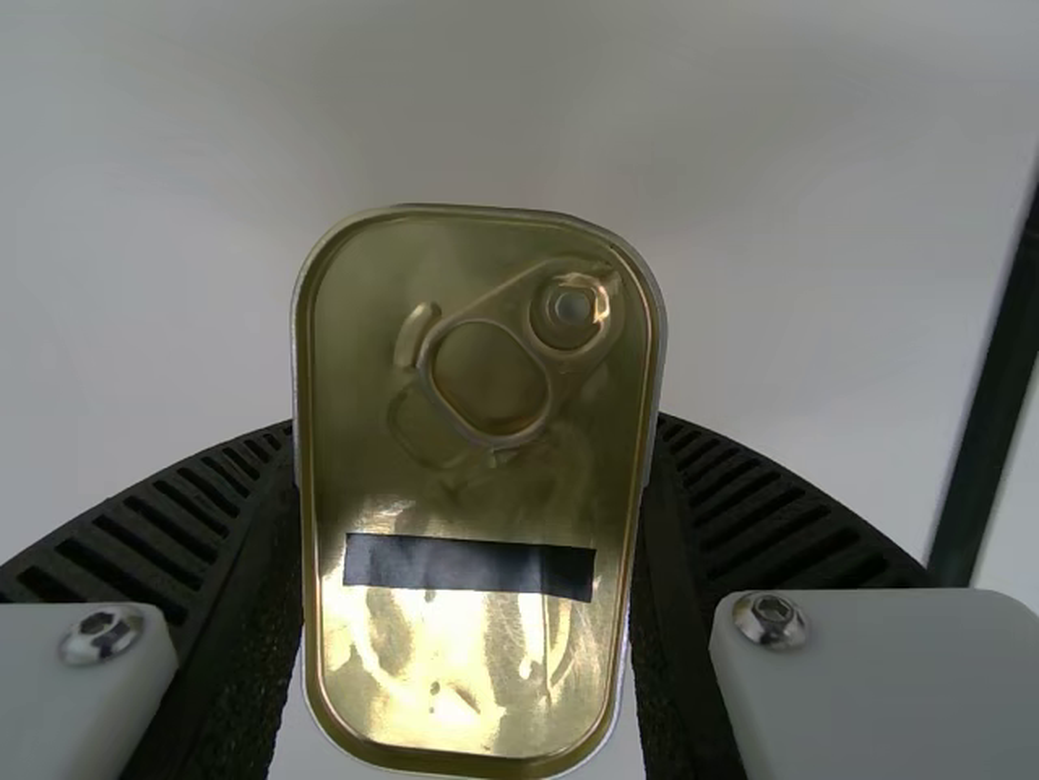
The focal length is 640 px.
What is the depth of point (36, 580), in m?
0.07
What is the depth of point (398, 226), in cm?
9.1
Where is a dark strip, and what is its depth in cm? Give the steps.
Position in the image: (468, 566)
Opposite edges: (344, 558), (593, 575)
Span in pixels = √((593 - 344)² + (575 - 558)²) = 250 px
Real span ≈ 3.9 cm
Distance = focal length × real span / span in pixels = 640 × 3.9 / 250 = 10.0 cm
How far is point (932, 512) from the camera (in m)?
0.21
